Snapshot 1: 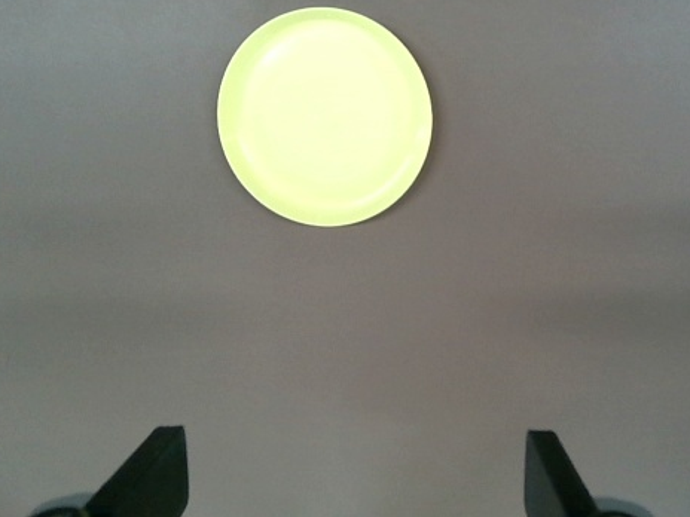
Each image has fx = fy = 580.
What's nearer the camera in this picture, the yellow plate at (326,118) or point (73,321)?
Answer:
the yellow plate at (326,118)
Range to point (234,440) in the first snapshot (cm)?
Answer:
60.9 cm
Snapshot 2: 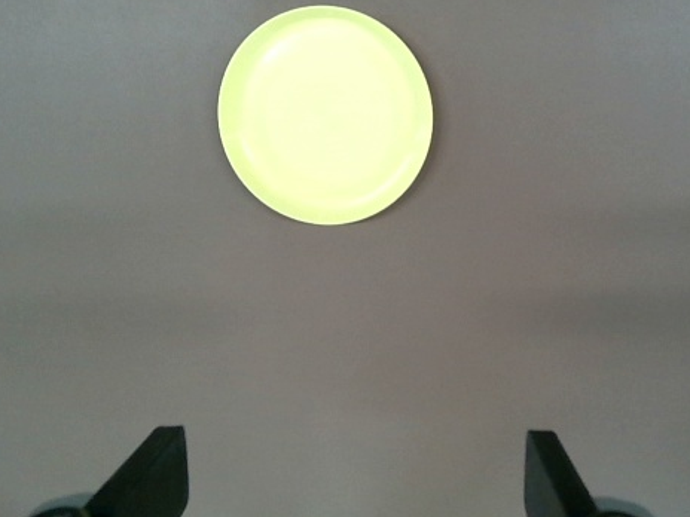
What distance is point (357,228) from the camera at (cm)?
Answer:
52.9 cm
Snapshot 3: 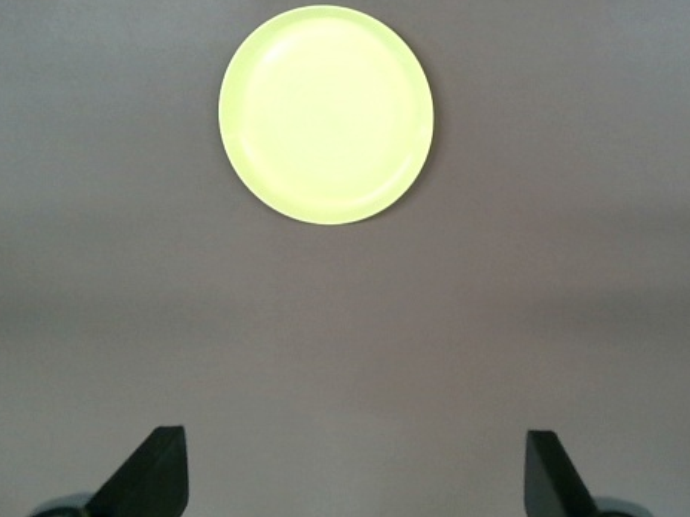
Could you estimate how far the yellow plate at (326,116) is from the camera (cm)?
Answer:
50.1 cm
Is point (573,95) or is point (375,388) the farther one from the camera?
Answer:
point (375,388)
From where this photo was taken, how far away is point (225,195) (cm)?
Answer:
53.7 cm
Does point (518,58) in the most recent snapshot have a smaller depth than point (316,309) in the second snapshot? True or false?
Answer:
true
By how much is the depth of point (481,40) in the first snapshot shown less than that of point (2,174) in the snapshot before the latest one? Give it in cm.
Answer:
9.4 cm
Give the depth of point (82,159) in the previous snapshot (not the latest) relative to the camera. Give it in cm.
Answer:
54.7 cm
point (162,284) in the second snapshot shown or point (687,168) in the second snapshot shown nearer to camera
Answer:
point (687,168) in the second snapshot shown
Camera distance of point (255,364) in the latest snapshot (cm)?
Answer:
58.2 cm
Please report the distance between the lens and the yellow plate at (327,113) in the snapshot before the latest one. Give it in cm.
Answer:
50.0 cm
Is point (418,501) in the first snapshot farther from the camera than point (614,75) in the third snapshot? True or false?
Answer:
true
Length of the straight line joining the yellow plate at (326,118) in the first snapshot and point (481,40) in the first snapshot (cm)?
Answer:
14.7 cm
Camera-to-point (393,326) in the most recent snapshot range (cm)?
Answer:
55.1 cm
